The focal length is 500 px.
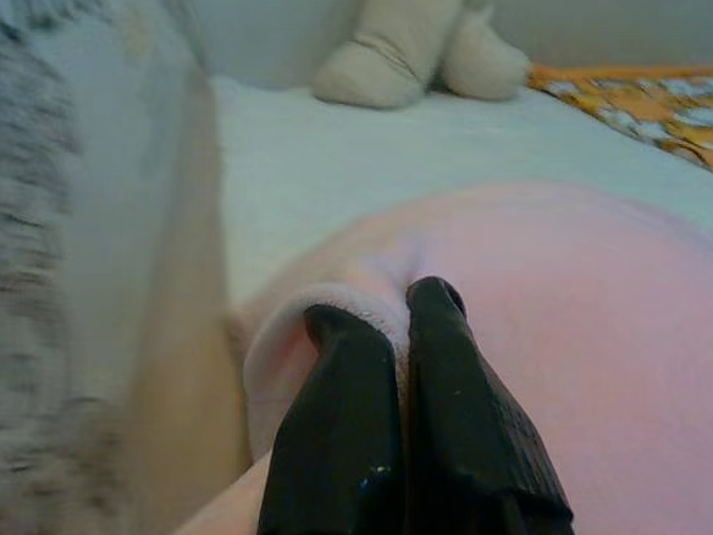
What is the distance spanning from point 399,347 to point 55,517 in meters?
0.174

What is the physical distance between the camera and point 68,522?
0.621 feet

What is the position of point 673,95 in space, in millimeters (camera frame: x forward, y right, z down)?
(1254, 781, -423)

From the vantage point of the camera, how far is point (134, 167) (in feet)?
1.377

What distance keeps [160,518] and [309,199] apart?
0.520 meters

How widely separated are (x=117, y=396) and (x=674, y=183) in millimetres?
902

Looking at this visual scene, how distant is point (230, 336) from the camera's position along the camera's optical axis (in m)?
0.458

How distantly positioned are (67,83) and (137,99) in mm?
197

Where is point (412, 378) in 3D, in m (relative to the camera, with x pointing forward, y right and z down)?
(0.073, 0.008, 0.016)

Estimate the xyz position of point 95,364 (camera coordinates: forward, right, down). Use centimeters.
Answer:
(25.0, -13.0, 4.9)

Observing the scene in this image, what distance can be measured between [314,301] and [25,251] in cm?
18.0

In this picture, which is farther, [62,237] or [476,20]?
[476,20]

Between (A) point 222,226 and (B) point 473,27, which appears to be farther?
(B) point 473,27

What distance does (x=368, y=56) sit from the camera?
108.5cm

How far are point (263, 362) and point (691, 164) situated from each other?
104.2 centimetres

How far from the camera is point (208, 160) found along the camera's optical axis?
0.762 m

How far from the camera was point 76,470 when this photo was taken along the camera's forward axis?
0.672 feet

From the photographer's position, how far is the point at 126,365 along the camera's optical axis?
29.2 centimetres

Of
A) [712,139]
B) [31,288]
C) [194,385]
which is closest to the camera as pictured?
[31,288]

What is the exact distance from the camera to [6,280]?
0.636ft

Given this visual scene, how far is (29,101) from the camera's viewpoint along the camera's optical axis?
0.835 feet

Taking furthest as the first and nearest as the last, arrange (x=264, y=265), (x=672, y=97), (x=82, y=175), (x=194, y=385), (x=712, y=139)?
(x=672, y=97) → (x=712, y=139) → (x=264, y=265) → (x=194, y=385) → (x=82, y=175)

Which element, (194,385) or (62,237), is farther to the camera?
(194,385)
